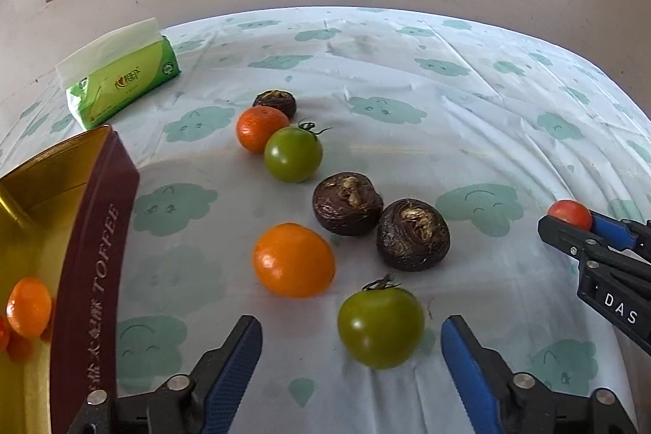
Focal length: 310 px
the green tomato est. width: 1.4 inches.
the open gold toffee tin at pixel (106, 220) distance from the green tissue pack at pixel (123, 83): 8.0 inches.
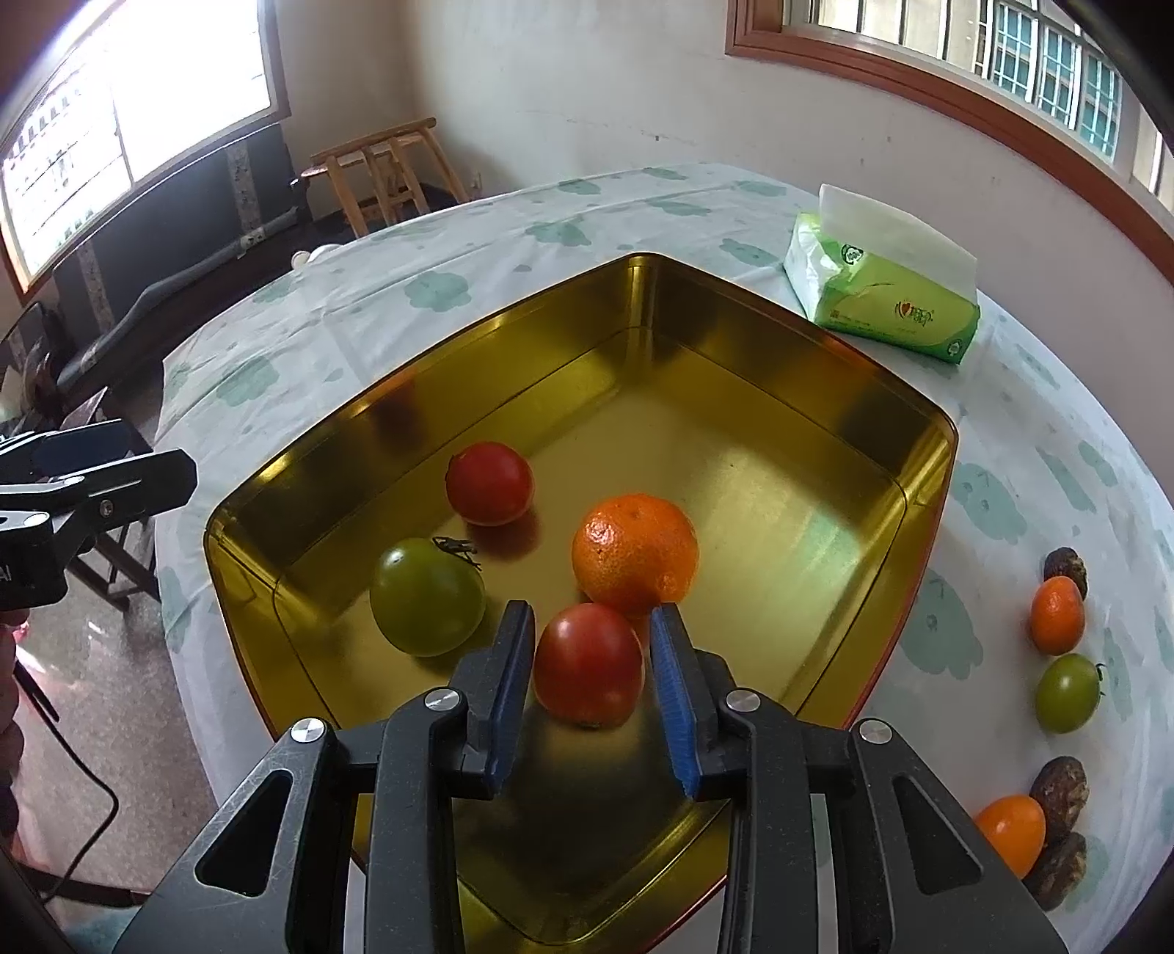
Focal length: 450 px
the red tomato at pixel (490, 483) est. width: 1.3 inches.
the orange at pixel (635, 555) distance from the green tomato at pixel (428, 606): 2.4 inches.
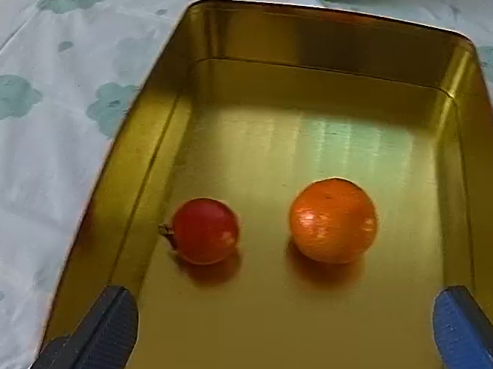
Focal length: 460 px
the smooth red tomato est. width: 1.3 inches.
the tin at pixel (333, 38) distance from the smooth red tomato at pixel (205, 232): 5.8 inches.
